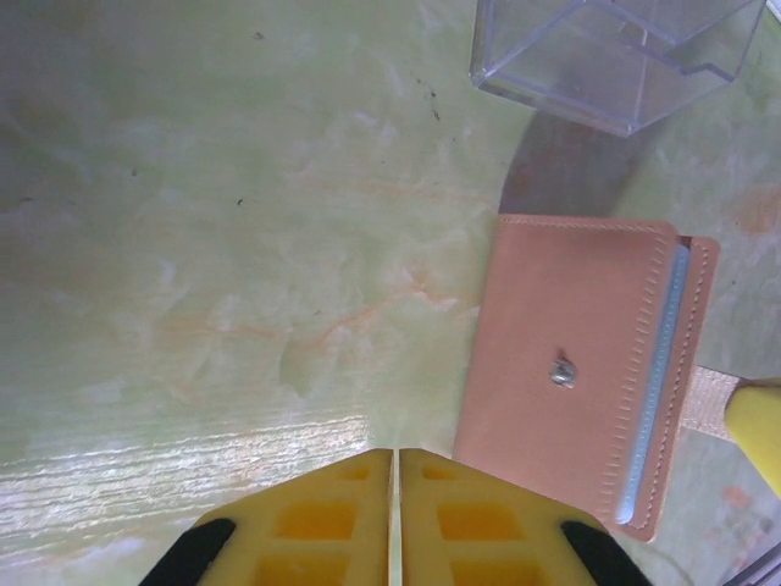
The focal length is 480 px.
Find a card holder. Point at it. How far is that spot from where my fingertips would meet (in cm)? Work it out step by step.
Where the fingertips would meet: pixel (396, 442), depth ≈ 9.5 cm
Card holder: pixel (592, 311), depth ≈ 16.3 cm
Ahead = object depth - fingertip depth = 16.3 - 9.5 = 6.8 cm
Right of the fingertips ≈ 6.8 cm
Down from the fingertips ≈ -2.3 cm
Total distance = √(ahead² + right² + down²) = √(6.8² + 6.8² + (-2.3)²) = 9.9 cm
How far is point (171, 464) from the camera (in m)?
0.14
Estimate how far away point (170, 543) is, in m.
0.15
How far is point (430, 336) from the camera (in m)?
0.19
